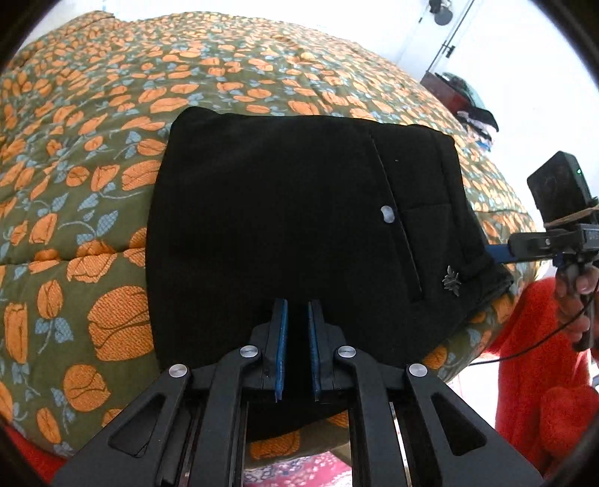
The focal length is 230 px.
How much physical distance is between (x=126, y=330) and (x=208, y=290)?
0.187 feet

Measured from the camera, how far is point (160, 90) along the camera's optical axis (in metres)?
0.234

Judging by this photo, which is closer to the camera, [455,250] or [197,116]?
[455,250]

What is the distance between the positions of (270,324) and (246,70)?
1.376ft

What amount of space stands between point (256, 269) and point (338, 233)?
0.169 feet

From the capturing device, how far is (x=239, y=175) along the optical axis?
139 millimetres

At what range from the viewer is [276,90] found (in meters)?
0.295

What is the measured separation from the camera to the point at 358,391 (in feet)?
0.184

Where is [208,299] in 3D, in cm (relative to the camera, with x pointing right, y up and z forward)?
(-4.7, -2.7, 11.4)

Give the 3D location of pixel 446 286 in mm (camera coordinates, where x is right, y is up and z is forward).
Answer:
(104, -27, 136)

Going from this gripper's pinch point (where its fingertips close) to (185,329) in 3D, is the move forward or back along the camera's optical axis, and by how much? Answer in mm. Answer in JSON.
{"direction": "back", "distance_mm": 25}

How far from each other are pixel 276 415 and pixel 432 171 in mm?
193

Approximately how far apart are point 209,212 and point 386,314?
0.120 metres

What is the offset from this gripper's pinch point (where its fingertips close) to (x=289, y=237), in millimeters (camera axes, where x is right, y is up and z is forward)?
(-4, 41, 0)

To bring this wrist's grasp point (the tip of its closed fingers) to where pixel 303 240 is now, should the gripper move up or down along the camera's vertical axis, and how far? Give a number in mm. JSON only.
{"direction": "up", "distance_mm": 39}

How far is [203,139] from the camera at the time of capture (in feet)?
0.508

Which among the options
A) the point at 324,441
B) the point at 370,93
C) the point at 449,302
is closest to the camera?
the point at 324,441

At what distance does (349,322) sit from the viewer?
0.120m

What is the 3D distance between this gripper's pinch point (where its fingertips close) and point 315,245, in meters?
0.038

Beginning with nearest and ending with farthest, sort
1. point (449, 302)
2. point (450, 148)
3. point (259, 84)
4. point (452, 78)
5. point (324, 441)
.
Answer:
1. point (324, 441)
2. point (449, 302)
3. point (450, 148)
4. point (259, 84)
5. point (452, 78)

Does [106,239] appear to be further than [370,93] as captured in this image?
No

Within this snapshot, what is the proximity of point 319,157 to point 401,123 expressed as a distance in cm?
33.6

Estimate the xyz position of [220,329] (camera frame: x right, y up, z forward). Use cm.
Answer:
(-4.0, -4.2, 11.0)

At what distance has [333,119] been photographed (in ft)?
0.520

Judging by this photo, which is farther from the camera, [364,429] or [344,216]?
[344,216]

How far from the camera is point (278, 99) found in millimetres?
280

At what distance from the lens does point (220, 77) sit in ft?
0.941
